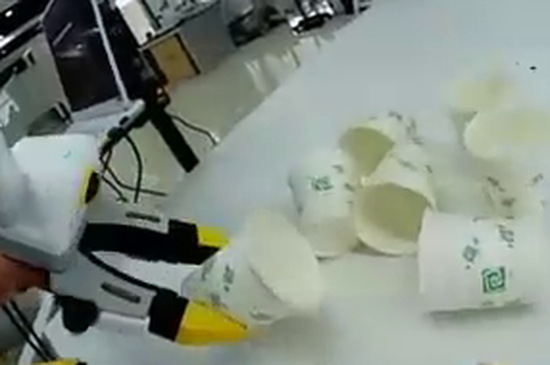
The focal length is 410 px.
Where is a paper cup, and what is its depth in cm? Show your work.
Pixel: (325, 175)
Edges: (323, 150), (323, 256)
Size in the image = 256 - 150 = 106 px
True size ~ 9.9 cm
Depth = focal length * true size / size in the image = 410 * 9.9 / 106 = 38.3 cm
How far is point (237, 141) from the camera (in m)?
0.698
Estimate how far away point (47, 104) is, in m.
4.797
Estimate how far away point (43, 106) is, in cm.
475.7
